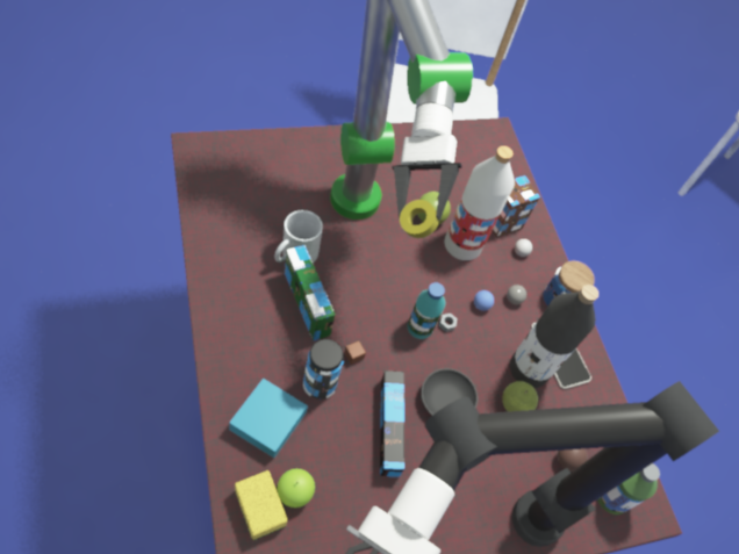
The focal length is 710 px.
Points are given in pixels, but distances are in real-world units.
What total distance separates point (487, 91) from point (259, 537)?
1.723 metres

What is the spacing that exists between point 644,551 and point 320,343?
1.445 metres

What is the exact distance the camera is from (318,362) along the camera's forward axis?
1.250 meters

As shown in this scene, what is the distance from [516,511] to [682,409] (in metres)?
0.469

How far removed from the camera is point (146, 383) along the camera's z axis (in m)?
2.182

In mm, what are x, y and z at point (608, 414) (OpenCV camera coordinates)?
(314, 180, 921)

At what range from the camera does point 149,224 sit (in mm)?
2481

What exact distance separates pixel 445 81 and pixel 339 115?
5.682ft

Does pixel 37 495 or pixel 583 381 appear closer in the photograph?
pixel 583 381

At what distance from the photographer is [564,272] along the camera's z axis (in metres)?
1.479

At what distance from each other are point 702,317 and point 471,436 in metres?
2.031

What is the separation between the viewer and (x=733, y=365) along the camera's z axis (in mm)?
2530

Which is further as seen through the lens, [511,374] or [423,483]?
[511,374]

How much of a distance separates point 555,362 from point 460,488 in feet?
0.968

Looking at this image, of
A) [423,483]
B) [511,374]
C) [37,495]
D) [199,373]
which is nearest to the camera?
[423,483]

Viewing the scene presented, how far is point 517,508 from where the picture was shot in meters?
1.270

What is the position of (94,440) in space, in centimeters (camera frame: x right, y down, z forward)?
(-78.0, 46.6, 207.1)

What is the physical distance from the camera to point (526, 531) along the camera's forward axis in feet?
4.094

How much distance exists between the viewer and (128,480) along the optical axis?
2026 millimetres

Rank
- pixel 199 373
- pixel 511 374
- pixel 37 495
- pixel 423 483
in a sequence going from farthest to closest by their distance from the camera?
pixel 37 495 > pixel 511 374 > pixel 199 373 > pixel 423 483

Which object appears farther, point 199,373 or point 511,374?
point 511,374

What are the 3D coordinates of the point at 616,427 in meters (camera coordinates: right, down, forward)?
(0.322, 0.197, 0.912)

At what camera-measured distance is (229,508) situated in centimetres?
123.4
